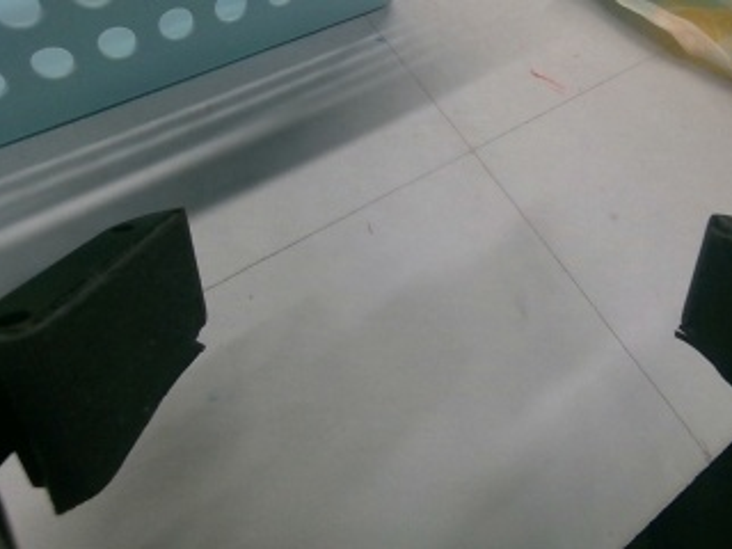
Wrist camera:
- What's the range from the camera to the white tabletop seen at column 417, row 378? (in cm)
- About 12.6 centimeters
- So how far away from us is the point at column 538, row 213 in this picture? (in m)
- About 0.146 meters
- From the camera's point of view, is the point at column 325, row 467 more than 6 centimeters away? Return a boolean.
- True
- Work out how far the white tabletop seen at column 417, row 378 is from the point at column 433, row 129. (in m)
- About 0.078 meters
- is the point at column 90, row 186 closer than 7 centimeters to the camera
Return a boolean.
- False
